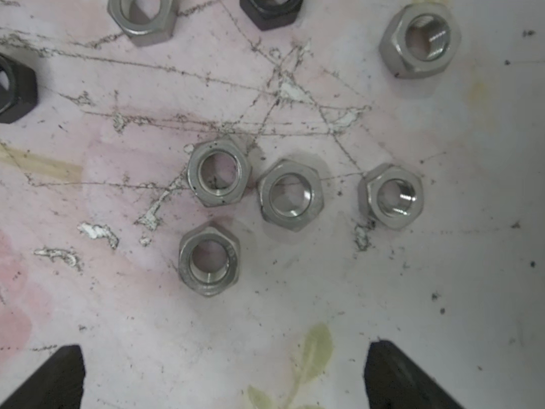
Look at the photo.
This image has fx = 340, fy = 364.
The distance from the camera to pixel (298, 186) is 14.3 centimeters.
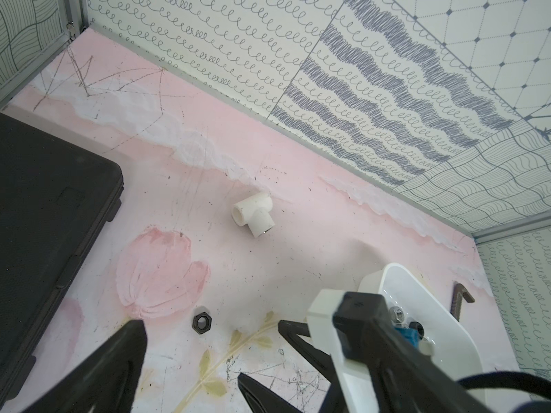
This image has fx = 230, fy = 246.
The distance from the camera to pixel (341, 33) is 38.2 centimeters.
